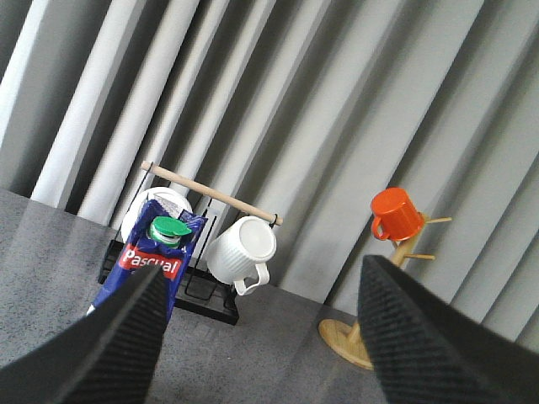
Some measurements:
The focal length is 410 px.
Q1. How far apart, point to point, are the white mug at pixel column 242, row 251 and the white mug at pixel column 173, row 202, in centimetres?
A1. 20.9 centimeters

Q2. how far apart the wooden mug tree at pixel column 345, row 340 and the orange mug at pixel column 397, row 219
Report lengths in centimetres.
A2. 25.0 centimeters

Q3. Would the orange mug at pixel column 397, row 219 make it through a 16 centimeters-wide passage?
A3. yes

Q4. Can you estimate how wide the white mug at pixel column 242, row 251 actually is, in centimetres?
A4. 11.3 centimeters

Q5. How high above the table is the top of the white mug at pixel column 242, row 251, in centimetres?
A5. 15.9 centimeters

